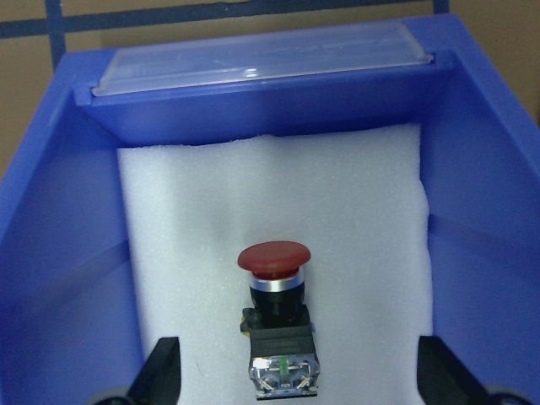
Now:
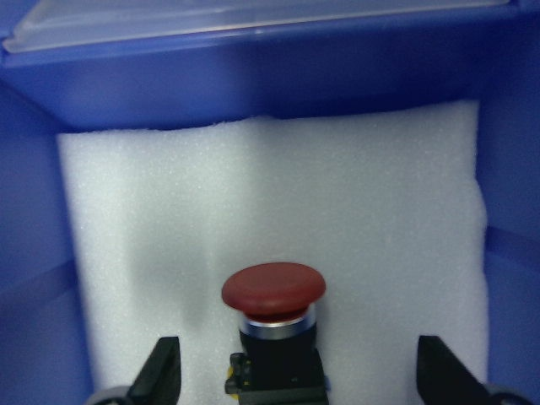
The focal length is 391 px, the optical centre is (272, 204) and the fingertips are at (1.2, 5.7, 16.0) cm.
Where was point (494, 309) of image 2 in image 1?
[435, 275]
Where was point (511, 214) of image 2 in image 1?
[445, 206]
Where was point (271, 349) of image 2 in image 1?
[272, 298]
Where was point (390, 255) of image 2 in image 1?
[359, 235]
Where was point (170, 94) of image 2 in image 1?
[201, 121]
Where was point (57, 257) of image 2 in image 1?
[115, 239]
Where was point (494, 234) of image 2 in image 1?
[433, 220]
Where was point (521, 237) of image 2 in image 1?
[449, 221]
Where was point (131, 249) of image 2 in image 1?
[169, 232]
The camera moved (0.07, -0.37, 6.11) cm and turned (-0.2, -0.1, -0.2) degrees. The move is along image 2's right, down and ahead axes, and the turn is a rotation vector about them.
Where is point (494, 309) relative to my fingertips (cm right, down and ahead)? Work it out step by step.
Match in image 1: (435, 275)
Lens distortion: small
Without the rotation = (435, 275) rotated by (0.2, 0.1, 0.2) degrees = (435, 274)
Shift in x = 435 - 494 = -59 px
Pixels from centre = 435 - 272 = 163 px
Depth = (focal length * move right - pixels from centre * move ahead) / shift = (391 * 0.07 - 163 * 6.11) / (-59) = (27.37 - 995.93) / (-59) = -968.56 / (-59) = 16.4 cm
Right of the camera = (x - centre x) * depth / focal length = (494 - 272) * 16.4 / 391 = 9.3 cm
Down from the camera = (y - centre y) * depth / focal length = (309 - 204) * 16.4 / 391 = 4.4 cm
Offset = (right, down, depth) - fingertips = (9.3, 4.4, 16.4) - (1.2, 5.7, 16.0) = (8.1, -1.3, 0.4) cm
Between the fingers? no
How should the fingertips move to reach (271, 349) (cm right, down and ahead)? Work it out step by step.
Match in image 1: (272, 298)
Lens distortion: small
Without the rotation = (272, 298) rotated by (0.2, 0.1, 0.2) degrees = (272, 297)
Shift in y = 297 - 349 = -52 px
Pixels from centre = 297 - 204 = 93 px
Depth = (focal length * move down - pixels from centre * move ahead) / shift = (391 * (-0.37) - 93 * 6.11) / (-52) = (-144.67 - 568.23) / (-52) = -712.9 / (-52) = 13.7 cm
Right of the camera = (x - centre x) * depth / focal length = (271 - 272) * 13.7 / 391 = 0.0 cm
Down from the camera = (y - centre y) * depth / focal length = (349 - 204) * 13.7 / 391 = 5.1 cm
Offset = (right, down, depth) - fingertips = (0.0, 5.1, 13.7) - (1.2, 5.7, 16.0) = (-1.2, -0.6, -2.3) cm
Between the fingers? yes
